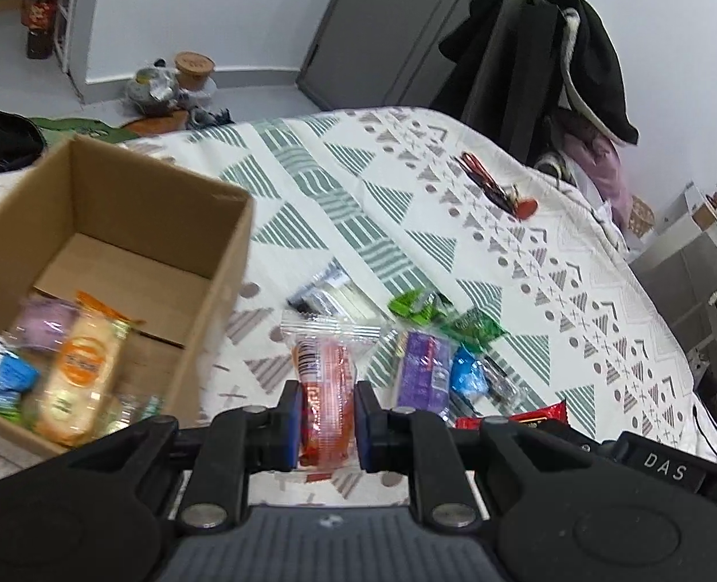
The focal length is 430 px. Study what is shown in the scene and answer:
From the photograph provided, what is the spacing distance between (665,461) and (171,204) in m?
0.326

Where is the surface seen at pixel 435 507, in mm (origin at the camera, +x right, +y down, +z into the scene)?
(13, 36, 64)

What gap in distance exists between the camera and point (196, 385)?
224 millimetres

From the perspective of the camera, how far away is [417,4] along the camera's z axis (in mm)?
1221

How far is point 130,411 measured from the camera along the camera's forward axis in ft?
0.730

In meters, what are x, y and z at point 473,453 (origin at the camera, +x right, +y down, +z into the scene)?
(0.028, 0.038, 0.094)

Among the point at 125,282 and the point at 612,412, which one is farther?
the point at 612,412

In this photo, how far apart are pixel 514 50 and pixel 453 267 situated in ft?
1.889

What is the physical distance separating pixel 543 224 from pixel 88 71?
4.379 ft

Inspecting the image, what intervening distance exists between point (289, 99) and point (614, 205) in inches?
50.73

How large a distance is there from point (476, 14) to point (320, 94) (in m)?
0.943

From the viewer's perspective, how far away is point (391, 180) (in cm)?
55.1

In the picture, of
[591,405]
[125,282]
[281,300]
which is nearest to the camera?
[125,282]

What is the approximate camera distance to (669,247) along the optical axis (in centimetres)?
65.8

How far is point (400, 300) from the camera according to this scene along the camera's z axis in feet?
1.333

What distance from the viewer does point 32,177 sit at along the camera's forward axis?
0.215m

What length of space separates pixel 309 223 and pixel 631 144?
2.529ft

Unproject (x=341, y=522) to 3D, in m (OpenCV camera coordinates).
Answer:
(-0.002, 0.036, 0.059)

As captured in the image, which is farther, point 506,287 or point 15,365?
point 506,287

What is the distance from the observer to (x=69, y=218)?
286 mm

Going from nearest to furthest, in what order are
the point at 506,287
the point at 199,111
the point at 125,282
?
the point at 125,282, the point at 506,287, the point at 199,111

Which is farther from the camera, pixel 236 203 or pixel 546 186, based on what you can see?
pixel 546 186

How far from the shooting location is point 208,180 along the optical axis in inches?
10.59
